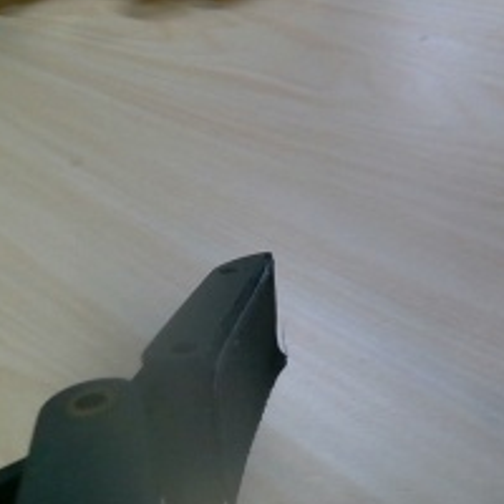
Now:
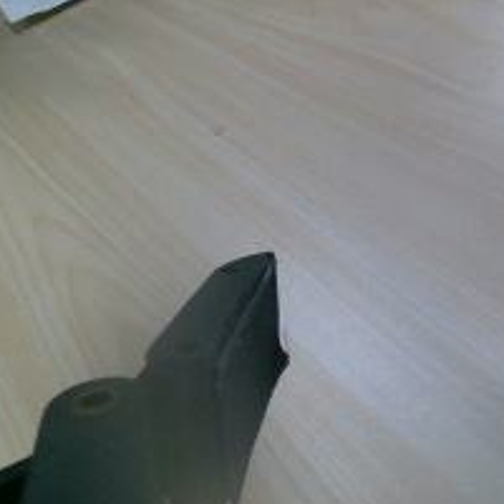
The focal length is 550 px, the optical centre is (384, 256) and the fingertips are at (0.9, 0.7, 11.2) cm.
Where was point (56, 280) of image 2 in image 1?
out of view
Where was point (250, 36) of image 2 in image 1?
[106, 66]
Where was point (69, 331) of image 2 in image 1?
out of view
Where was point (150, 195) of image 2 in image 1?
[8, 234]
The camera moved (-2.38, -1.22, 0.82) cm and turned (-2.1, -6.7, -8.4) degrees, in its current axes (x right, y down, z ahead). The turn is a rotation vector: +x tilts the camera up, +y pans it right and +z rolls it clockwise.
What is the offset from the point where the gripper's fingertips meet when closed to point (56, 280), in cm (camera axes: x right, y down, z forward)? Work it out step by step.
Match in image 1: out of view, so can't triangulate
Depth ≈ 20.0 cm
Right of the camera = (x - centre x) · depth / focal length = (56 - 384) · 20.0 / 550 = -11.9 cm
Down from the camera = (y - centre y) · depth / focal length = (280 - 256) · 20.0 / 550 = 0.9 cm
From the fingertips = (right, down, depth) - fingertips = (-11.9, 0.9, 20.0) - (0.9, 0.7, 11.2) = (-12.8, 0.2, 8.8) cm
If I closed now, would that point be between the fingertips? no
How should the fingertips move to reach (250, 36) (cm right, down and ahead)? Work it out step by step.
Match in image 1: (106, 66)
Lens distortion: small
Without the rotation = (106, 66) rotated by (2.1, 6.7, 8.4) degrees = (210, 20)
Parallax in x = 210 - 250 = -40 px
Pixels from centre = 210 - 384 = -174 px
Depth = (focal length · move right - pixels from centre · move ahead) / parallax = (550 · (-2.38) - (-174) · 0.82) / (-40) = (-1309 - (-142.68)) / (-40) = -1166.32 / (-40) = 29.2 cm
Right of the camera = (x - centre x) · depth / focal length = (250 - 384) · 29.2 / 550 = -7.1 cm
Down from the camera = (y - centre y) · depth / focal length = (36 - 256) · 29.2 / 550 = -11.7 cm
From the fingertips = (right, down, depth) - fingertips = (-7.1, -11.7, 29.2) - (0.9, 0.7, 11.2) = (-8.0, -12.4, 18.0) cm
If I closed now, would that point be between the fingertips? no
